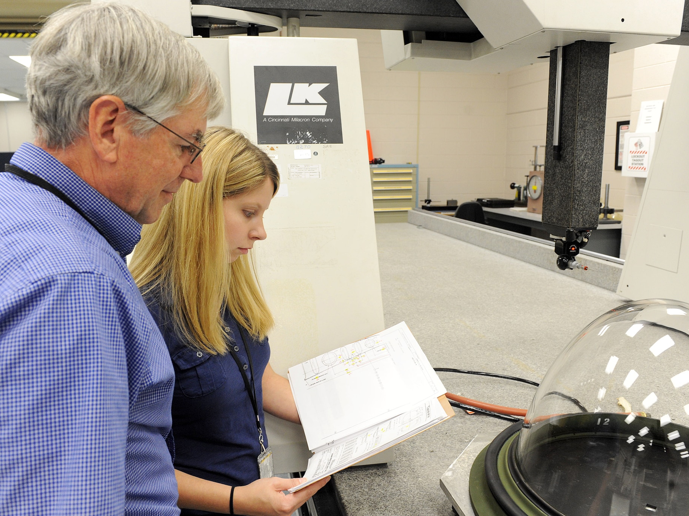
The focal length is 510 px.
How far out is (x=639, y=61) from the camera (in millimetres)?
3601

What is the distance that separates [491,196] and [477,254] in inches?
165

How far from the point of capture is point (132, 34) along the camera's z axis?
47cm

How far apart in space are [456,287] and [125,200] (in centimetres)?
222

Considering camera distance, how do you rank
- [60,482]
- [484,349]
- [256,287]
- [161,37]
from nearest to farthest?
[60,482] < [161,37] < [256,287] < [484,349]

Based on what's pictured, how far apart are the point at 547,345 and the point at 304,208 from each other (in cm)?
110

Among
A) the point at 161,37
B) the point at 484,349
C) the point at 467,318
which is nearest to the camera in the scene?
the point at 161,37

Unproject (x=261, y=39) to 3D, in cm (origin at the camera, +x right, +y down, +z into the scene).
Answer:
(-19, -50, 117)

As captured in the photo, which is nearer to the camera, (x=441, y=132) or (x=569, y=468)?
(x=569, y=468)

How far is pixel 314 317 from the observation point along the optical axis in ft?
4.00

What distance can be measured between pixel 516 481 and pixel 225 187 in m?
0.69

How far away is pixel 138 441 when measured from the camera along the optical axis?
0.54m

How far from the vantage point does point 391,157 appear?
22.9 feet

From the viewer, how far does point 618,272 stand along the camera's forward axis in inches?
91.2

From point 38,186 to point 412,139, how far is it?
6.81 m

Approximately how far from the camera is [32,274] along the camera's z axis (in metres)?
0.40

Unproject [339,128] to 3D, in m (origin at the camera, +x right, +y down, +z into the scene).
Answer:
(-0.01, -0.31, 1.21)

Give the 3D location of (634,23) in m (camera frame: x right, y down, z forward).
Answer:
(0.57, -0.46, 1.00)

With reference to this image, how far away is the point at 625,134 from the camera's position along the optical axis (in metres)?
3.60

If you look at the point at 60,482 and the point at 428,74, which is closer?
the point at 60,482

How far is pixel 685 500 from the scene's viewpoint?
704mm

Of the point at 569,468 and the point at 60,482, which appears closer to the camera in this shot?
the point at 60,482

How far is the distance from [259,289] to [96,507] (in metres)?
0.72
